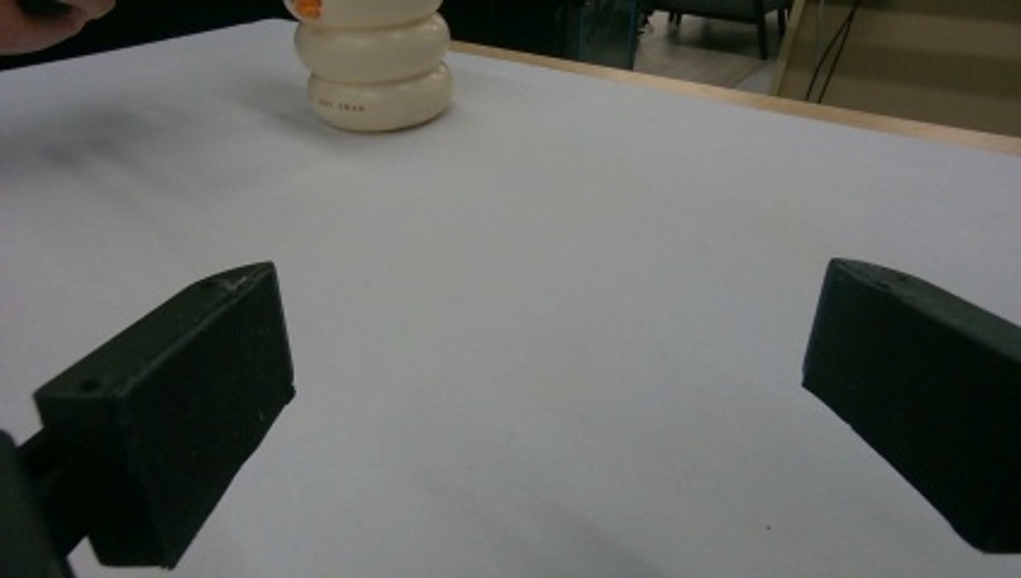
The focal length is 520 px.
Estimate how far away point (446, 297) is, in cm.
21.6
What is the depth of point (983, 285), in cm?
21.0
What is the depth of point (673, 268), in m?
0.227
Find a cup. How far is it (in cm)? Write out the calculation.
Location: (376, 63)
Edge pixels: (307, 66), (446, 66)
Span in pixels = 446 - 307 = 139 px
True span ~ 9.2 cm
Depth = focal length * true span / span in pixels = 520 * 9.2 / 139 = 34.4 cm
